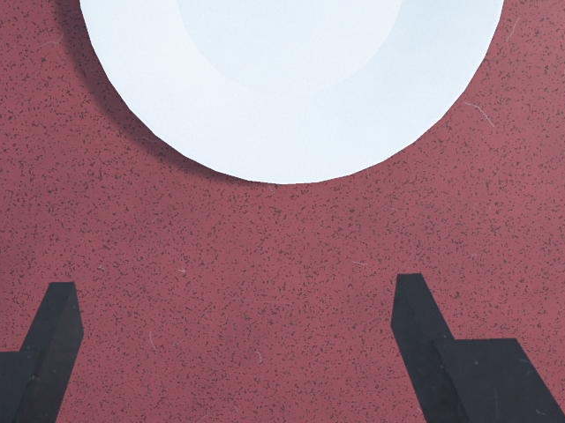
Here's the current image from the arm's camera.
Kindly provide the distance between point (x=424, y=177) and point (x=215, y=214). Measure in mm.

Approx. 121 mm.

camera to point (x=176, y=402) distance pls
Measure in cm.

Approx. 37.6 cm.

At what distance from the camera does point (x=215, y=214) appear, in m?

Approx. 0.342 m.

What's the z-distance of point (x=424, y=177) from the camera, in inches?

Approx. 13.5 in.

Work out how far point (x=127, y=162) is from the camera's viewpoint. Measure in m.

Approx. 0.330 m.

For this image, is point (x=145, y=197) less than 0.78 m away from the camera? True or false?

True.

